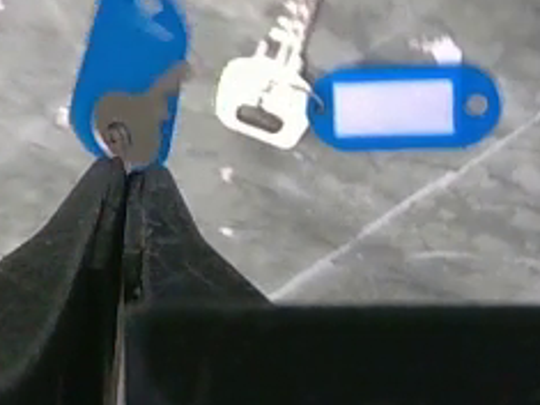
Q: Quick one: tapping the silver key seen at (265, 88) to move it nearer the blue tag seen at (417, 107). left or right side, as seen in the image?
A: left
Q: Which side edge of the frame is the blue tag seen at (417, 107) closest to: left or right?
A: right
